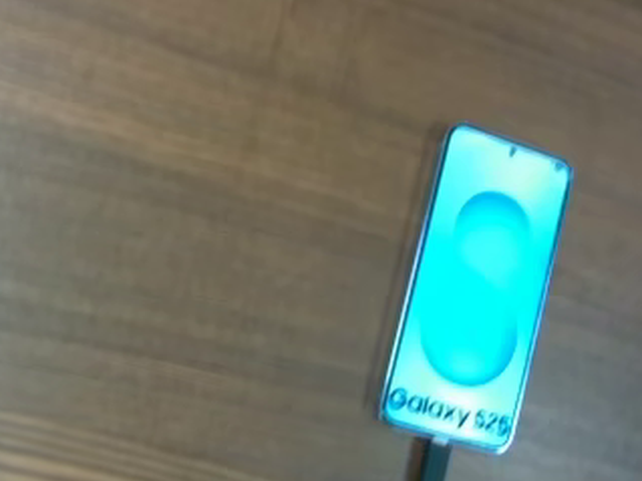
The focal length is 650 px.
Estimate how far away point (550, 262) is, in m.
0.32
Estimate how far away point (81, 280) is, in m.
0.28
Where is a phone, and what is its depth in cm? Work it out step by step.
Location: (498, 204)
Edge pixels: (441, 440), (511, 142)
Size in pixels = √((511 - 441)² + (440 - 142)²) = 306 px
Real size ≈ 14.8 cm
Depth = focal length · real size / size in pixels = 650 · 14.8 / 306 = 31.4 cm
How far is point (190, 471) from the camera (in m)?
0.29
